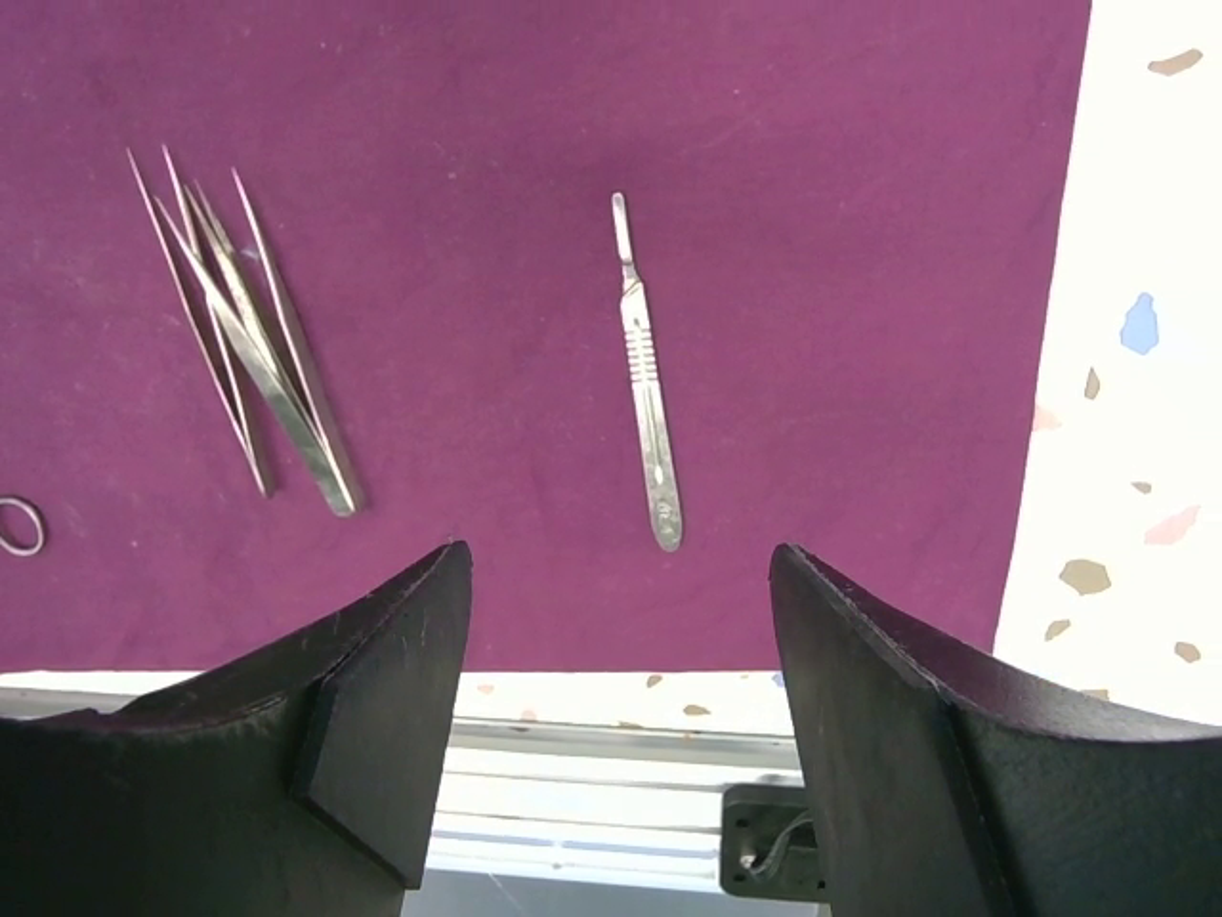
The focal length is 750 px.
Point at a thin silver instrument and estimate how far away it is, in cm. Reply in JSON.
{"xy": [634, 310], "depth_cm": 26.0}
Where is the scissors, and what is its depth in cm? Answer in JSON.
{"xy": [23, 549], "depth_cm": 33.8}
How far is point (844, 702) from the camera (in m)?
0.099
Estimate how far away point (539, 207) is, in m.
0.248
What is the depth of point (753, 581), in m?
0.305
